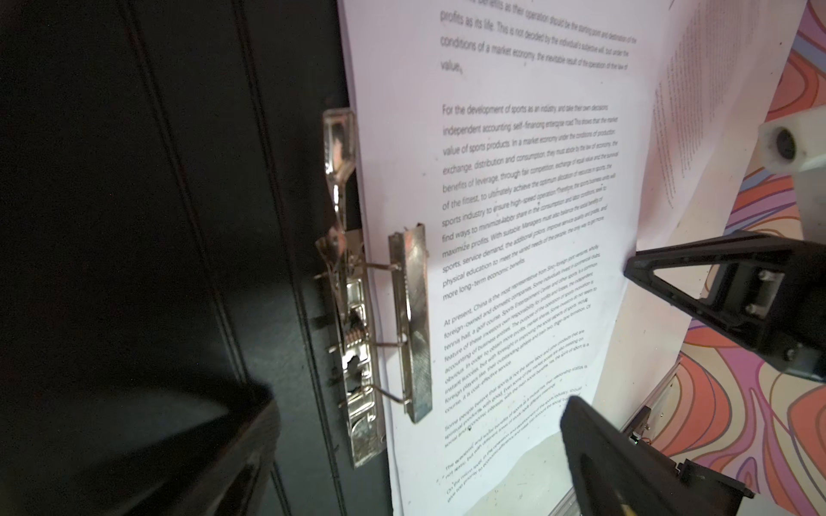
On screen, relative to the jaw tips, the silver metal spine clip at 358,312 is higher.
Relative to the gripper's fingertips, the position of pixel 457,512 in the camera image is lower.
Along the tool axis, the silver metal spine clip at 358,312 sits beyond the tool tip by 2 cm.
